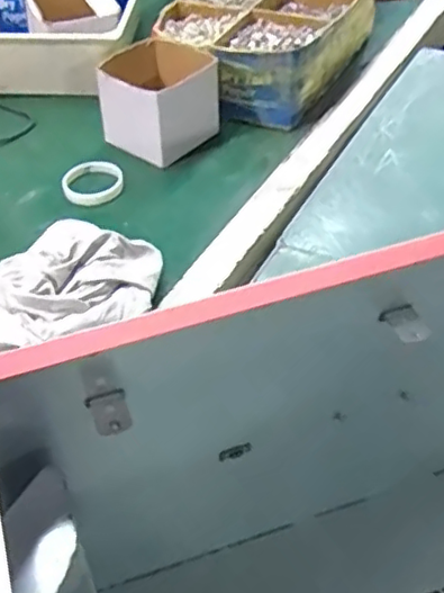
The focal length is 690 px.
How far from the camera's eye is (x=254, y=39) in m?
1.050

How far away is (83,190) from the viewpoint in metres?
0.941

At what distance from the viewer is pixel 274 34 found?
1055 millimetres

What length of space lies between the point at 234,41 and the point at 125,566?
2.544ft

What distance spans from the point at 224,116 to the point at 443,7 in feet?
1.898

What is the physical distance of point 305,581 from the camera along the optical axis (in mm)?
580

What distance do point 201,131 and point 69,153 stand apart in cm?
19.7

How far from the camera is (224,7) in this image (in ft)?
3.674

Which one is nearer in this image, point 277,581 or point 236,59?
point 277,581

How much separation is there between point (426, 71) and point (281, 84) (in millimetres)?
336

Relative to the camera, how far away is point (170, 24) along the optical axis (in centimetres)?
109.2

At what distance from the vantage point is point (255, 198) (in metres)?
0.924

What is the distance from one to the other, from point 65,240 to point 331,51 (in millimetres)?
587

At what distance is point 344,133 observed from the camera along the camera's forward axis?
1.048 meters

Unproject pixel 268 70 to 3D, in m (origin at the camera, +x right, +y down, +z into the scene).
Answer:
(0.066, -0.327, 0.997)

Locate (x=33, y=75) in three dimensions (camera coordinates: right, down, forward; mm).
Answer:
(-314, -367, 1116)

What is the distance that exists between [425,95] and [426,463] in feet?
2.340

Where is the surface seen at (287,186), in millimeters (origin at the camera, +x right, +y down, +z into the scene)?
(88, -151, 950)

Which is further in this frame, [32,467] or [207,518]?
[207,518]

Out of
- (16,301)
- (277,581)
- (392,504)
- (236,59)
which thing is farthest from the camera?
(236,59)

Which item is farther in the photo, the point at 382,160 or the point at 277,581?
the point at 382,160

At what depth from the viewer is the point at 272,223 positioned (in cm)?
89.7

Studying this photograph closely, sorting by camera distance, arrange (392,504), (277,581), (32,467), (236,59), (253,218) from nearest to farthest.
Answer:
(32,467) → (277,581) → (392,504) → (253,218) → (236,59)
